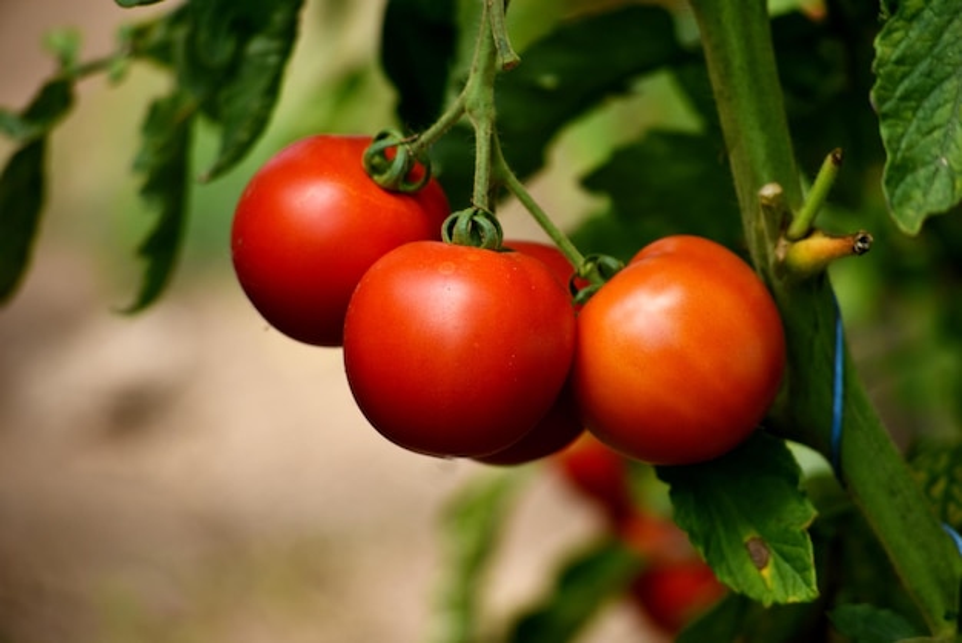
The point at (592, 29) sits 82 cm from the camera.
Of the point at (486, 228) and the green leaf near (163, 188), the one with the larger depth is the green leaf near (163, 188).
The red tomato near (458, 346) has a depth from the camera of 62 cm.
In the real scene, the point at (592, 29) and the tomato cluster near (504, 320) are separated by 23 cm, point to point.
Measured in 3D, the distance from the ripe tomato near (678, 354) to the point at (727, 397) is 2 cm.
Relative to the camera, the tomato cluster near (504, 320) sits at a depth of 62 cm.
